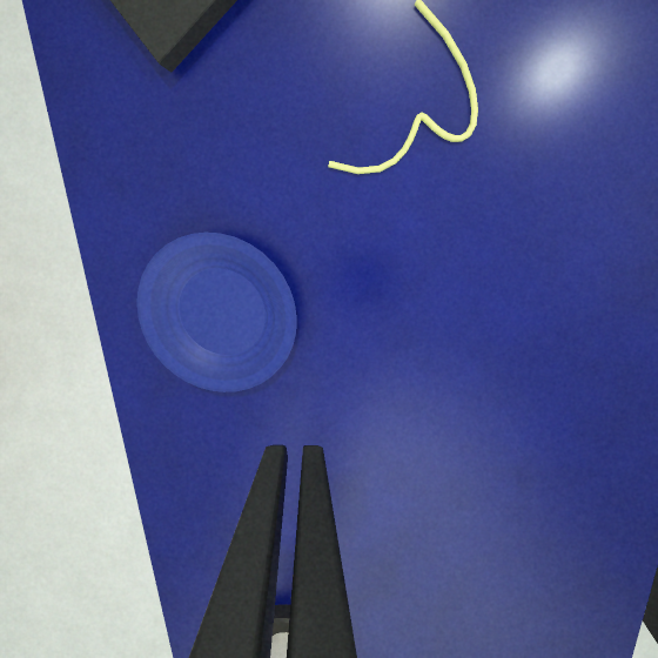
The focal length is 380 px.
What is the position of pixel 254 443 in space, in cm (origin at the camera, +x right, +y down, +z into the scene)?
(-8.2, 12.6, 41.2)

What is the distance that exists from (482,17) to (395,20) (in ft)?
0.21

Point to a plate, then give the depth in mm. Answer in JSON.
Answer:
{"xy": [216, 311], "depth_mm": 367}

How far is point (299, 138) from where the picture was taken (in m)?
0.32

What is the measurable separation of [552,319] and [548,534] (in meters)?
0.24

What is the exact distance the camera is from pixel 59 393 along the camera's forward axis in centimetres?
149.9

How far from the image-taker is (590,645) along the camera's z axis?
0.44m

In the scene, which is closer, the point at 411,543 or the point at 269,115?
the point at 269,115

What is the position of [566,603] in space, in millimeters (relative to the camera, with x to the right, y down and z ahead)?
(272, 314, 429)

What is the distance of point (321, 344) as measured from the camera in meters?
0.37

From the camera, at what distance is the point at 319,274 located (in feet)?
1.15

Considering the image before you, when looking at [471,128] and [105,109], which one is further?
[105,109]

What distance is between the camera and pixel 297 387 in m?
0.39

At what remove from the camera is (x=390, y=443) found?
0.39 meters

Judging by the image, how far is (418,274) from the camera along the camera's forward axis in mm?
339

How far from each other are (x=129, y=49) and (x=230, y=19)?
9.0cm

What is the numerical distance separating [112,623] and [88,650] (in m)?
0.28

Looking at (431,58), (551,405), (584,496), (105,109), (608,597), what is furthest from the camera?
(608,597)
